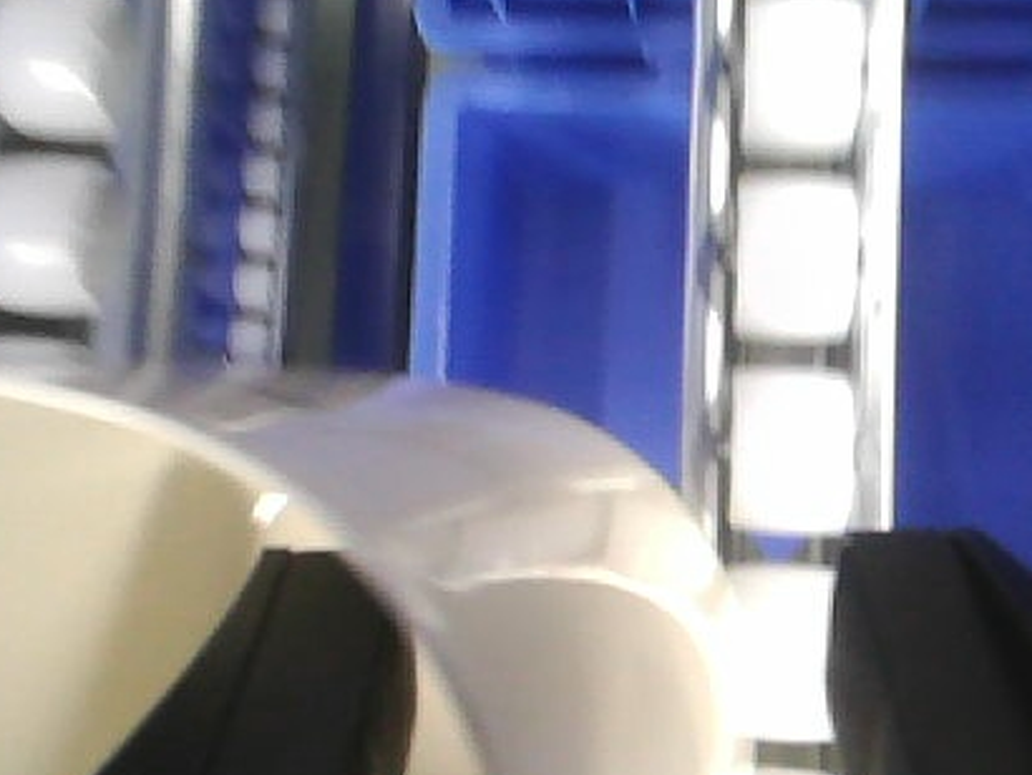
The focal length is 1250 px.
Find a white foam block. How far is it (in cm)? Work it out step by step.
Position in the image: (796, 217)
Edges: (796, 341), (800, 175)
Size in pixels = √((800 - 796)² + (341 - 175)²) = 166 px
Physical size ≈ 3.1 cm
Distance = focal length · physical size / size in pixels = 1250 · 3.1 / 166 = 23.3 cm
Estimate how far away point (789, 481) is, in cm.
22.6
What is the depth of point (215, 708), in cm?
8.8
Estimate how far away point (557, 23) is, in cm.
61.0
